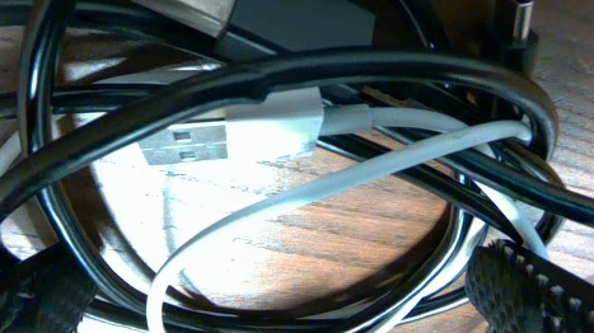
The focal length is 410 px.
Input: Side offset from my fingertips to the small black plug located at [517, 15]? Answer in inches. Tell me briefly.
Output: Looks like 1.7 in to the right.
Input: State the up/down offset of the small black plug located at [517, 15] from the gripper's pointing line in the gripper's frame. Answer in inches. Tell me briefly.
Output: Shift 2.2 in up to line up.
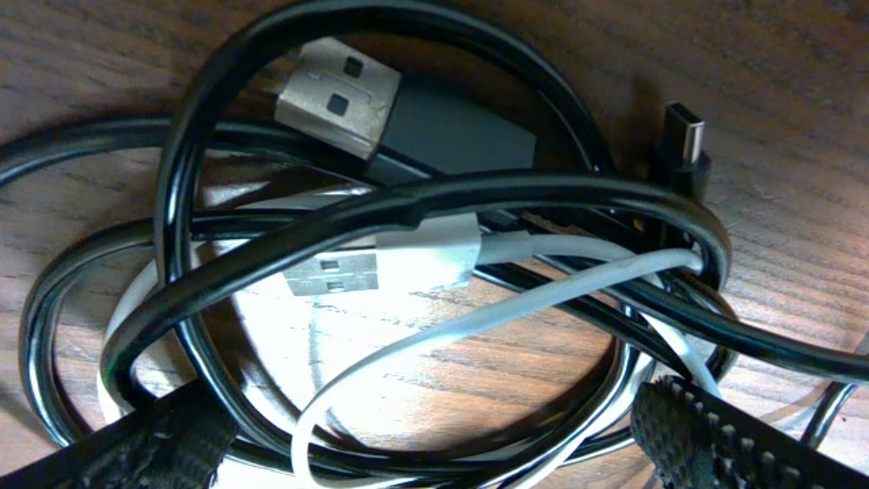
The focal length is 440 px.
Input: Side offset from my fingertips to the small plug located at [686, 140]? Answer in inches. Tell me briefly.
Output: Looks like 1.7 in to the right.
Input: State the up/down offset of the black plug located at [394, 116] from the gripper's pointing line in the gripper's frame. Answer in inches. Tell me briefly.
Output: Shift 2.4 in up to line up.
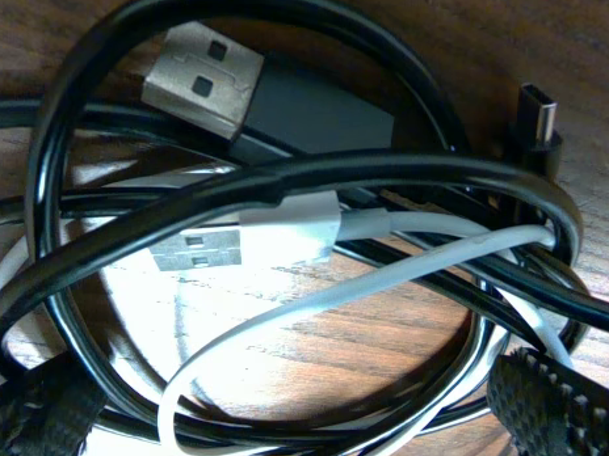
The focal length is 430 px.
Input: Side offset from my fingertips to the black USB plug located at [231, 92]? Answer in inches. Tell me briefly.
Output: Looks like 0.4 in to the left.
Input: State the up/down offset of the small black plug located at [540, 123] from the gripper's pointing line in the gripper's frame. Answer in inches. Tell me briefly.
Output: Shift 2.2 in up to line up.
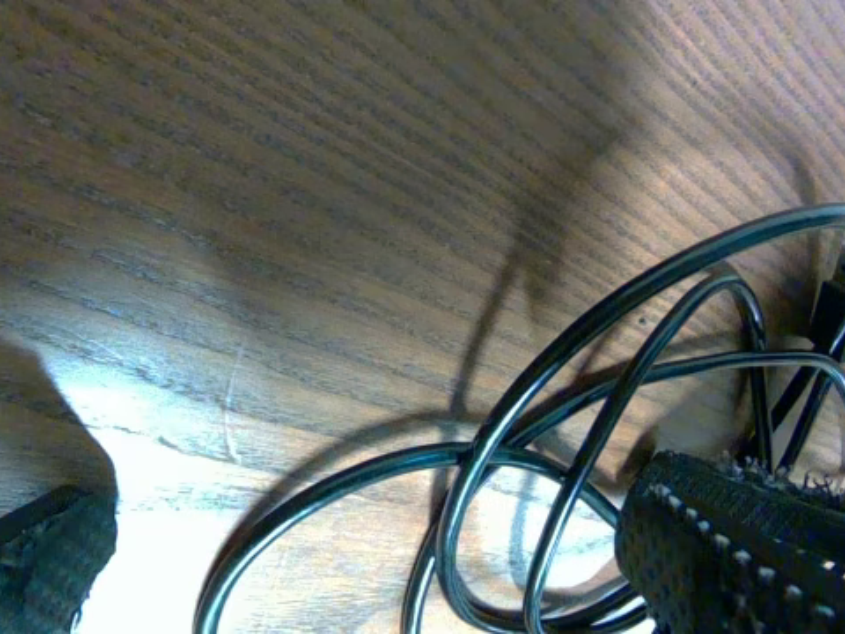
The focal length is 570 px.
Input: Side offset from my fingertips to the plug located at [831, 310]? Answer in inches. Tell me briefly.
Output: Looks like 5.4 in to the right.
